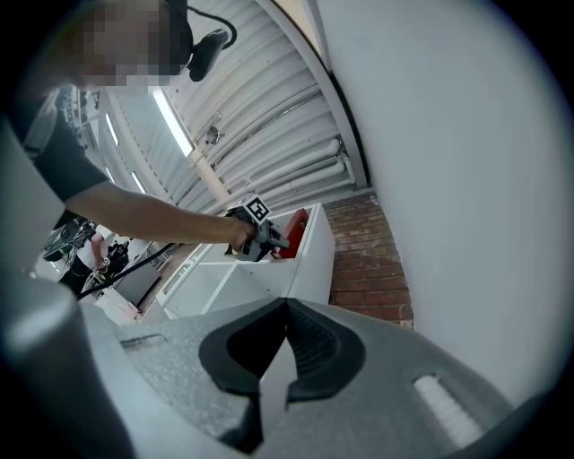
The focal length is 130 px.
Of point (221,151) and point (327,312), the one nearer the lens is point (327,312).
Of point (317,237) and point (190,205), the one nearer the lens is point (317,237).
Of point (306,200) and point (392,128), the one nearer the lens is point (392,128).
Measured from the camera, point (247,238) is 30.5 cm away.
Point (327,312) and point (190,205) are 367.7 cm apart.
